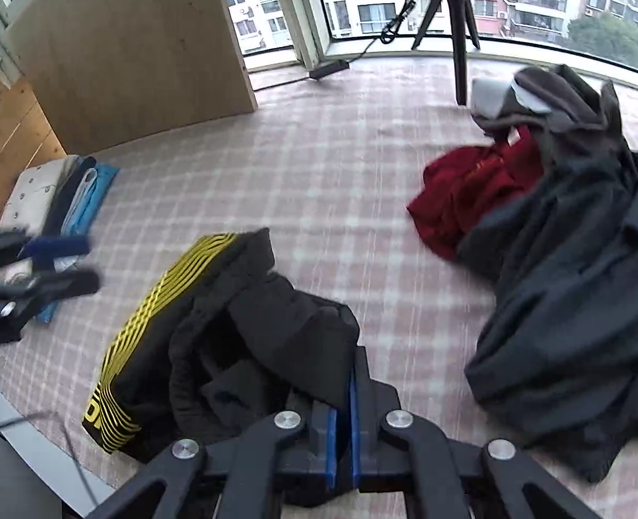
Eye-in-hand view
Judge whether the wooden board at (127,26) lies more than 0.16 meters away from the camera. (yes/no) yes
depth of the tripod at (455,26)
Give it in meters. 0.319 meters
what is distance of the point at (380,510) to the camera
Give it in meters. 0.207 meters
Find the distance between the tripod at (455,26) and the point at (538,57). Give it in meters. 0.224 meters
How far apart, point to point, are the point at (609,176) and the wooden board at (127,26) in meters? 0.621 meters
